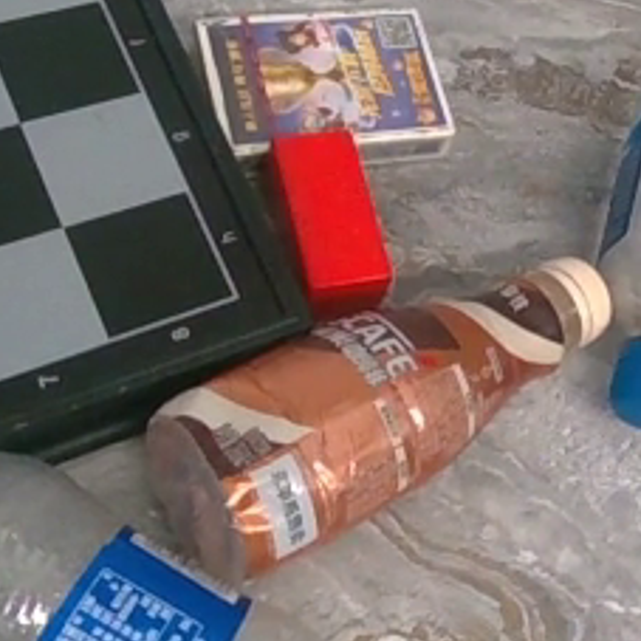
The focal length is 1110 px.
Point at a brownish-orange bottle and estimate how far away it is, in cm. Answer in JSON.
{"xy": [351, 424], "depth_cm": 31.7}
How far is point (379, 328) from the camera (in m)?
0.339
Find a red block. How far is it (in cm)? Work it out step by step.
Location: (331, 221)
Opposite edges: (290, 232), (374, 207)
Span in the image = sqrt((374 - 290)**2 + (232 - 207)**2) = 88 px
Real span ~ 3.0 cm
Distance from the camera = focal length * real span / span in the image = 1110 * 3.0 / 88 = 37.8 cm
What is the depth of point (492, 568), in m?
0.371
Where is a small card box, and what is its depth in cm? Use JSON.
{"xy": [331, 80], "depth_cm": 41.5}
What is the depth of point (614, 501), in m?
0.392
